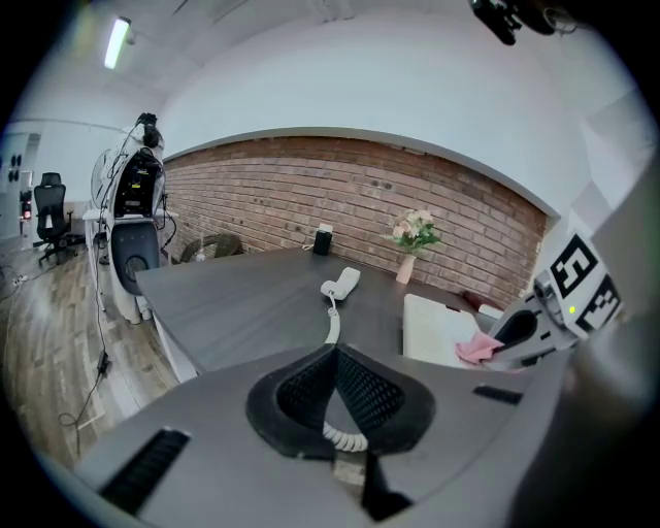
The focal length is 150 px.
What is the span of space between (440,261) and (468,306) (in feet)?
0.894

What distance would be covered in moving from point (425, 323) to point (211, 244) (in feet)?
4.777

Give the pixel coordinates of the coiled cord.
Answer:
(332, 323)

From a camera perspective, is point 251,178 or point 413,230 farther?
point 251,178

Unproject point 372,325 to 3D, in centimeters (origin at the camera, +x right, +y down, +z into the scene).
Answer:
(8.1, 11.9, 28.8)

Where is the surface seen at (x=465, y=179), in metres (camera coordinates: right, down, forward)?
(0.714, -0.454, 0.611)

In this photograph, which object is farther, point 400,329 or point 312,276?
point 312,276

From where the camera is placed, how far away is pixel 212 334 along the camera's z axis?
0.527ft

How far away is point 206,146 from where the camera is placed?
1.033 metres

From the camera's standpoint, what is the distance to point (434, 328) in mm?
215

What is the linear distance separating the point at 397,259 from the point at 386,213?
0.824 feet

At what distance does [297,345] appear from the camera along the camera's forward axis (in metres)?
0.192

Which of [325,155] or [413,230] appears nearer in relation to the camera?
[413,230]

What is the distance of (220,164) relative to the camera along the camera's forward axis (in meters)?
1.079

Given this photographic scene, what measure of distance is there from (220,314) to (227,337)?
5.3cm

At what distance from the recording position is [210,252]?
1.103 meters

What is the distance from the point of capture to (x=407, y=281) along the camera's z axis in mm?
666

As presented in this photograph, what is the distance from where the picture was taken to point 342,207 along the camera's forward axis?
0.842 meters
